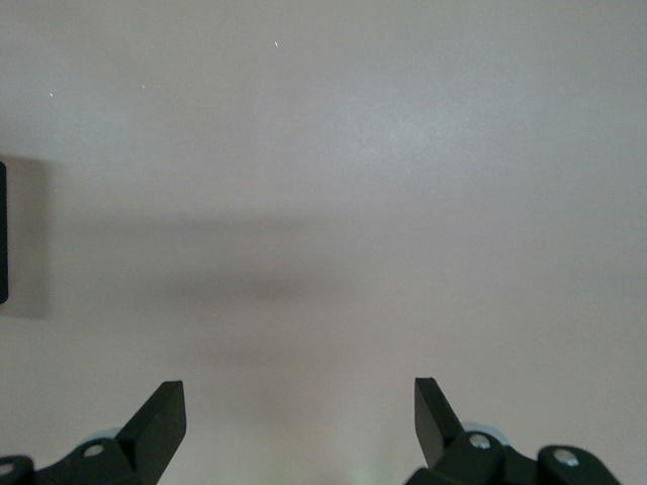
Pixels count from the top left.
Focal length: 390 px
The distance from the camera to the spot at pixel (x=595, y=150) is 0.54 metres.
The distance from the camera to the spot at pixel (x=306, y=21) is 0.53 metres.
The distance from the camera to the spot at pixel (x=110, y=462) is 0.10 metres.
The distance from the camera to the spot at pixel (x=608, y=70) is 0.52 metres.
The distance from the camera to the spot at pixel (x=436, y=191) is 0.56 metres.
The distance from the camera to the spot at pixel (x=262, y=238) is 0.59 metres.
